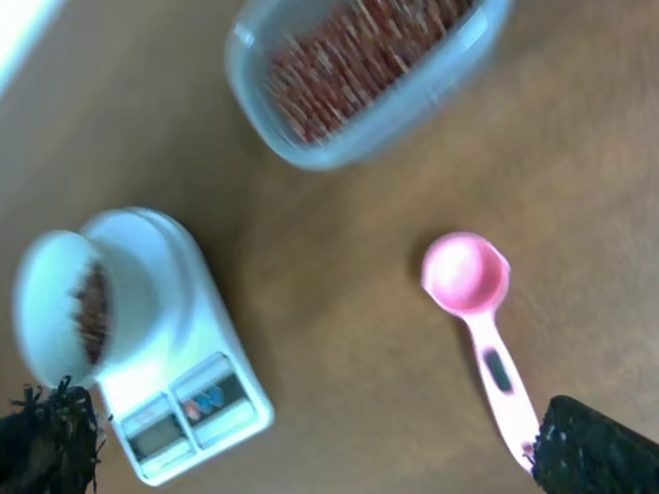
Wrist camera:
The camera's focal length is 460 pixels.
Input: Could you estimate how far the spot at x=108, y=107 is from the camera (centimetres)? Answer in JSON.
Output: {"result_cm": 46.6}
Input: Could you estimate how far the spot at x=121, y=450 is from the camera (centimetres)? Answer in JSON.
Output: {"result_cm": 43.0}
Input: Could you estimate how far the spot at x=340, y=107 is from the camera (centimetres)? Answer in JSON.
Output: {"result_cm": 28.4}
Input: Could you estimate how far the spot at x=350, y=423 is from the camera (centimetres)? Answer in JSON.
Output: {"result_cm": 32.2}
